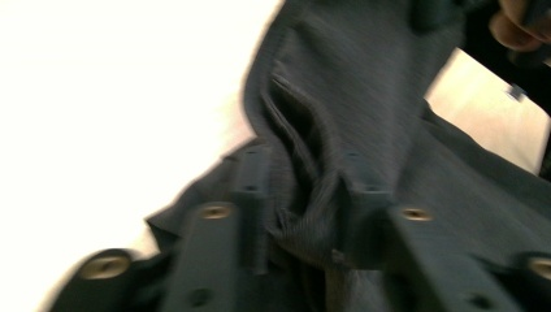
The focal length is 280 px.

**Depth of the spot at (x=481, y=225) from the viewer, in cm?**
23.9cm

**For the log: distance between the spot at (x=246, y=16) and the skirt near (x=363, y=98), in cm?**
21.4cm

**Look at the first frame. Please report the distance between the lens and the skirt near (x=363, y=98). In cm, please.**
16.5cm

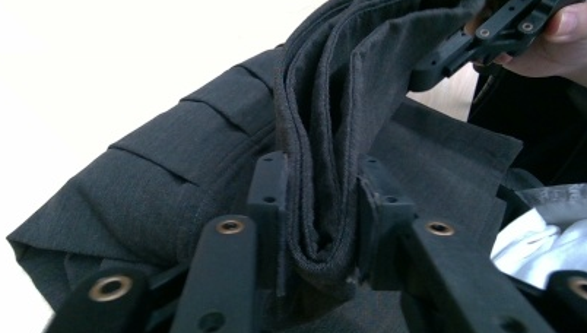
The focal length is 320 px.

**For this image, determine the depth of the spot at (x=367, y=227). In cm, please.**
7.9cm

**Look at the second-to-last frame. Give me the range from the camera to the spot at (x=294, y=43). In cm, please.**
15.6cm

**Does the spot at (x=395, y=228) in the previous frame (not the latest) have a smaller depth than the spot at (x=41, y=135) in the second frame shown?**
yes

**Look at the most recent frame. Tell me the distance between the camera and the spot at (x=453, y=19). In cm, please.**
16.6cm

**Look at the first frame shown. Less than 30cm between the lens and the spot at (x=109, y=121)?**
yes

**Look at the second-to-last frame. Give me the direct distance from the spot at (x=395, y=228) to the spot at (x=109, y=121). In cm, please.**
19.5cm

